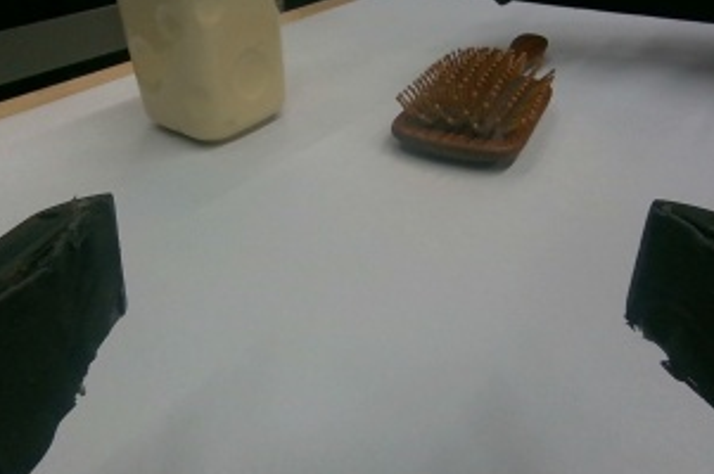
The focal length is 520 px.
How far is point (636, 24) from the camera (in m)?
0.536
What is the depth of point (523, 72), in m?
0.358
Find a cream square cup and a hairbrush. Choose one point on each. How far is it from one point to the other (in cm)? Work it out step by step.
Cream square cup: pixel (202, 24), depth ~ 29.7 cm
Hairbrush: pixel (475, 103), depth ~ 31.4 cm
Offset across the image ~ 16.8 cm
Depth offset = 31.4 - 29.7 = 1.7 cm
Total distance = sqrt(offset across the image**2 + depth offset**2) = sqrt(16.8**2 + 1.7**2) = 16.9 cm
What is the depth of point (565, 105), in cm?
37.8
